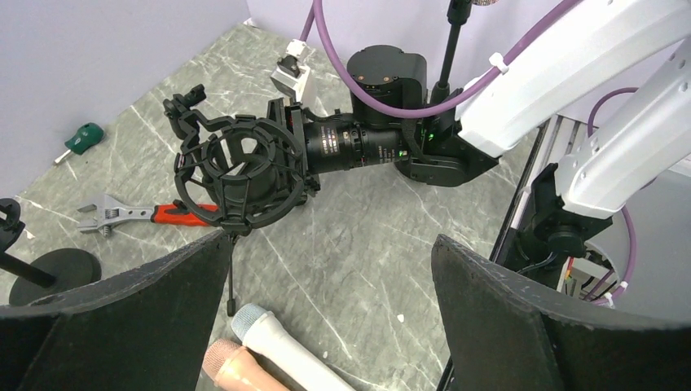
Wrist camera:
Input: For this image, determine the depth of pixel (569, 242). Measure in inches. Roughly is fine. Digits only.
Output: 15
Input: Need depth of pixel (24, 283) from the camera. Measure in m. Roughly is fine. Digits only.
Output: 0.47
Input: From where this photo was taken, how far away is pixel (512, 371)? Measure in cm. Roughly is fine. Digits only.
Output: 8
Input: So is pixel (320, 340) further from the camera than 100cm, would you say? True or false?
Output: False.
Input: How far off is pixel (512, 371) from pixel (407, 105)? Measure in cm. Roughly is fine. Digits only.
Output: 27
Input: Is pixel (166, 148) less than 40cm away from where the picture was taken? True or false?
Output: False.
